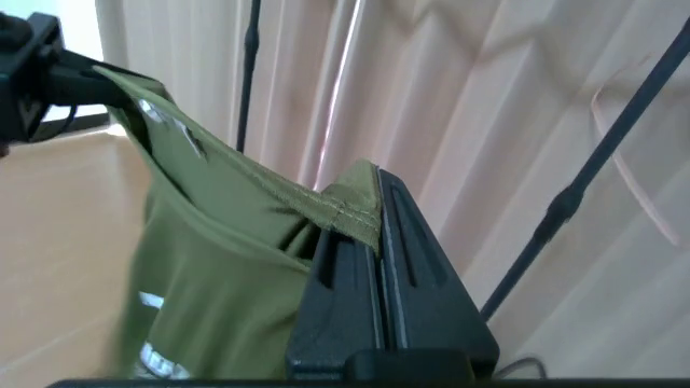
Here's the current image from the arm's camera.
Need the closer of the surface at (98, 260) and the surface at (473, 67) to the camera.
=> surface at (473, 67)
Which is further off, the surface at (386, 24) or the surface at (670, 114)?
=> surface at (386, 24)
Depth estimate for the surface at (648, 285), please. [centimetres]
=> 65.3
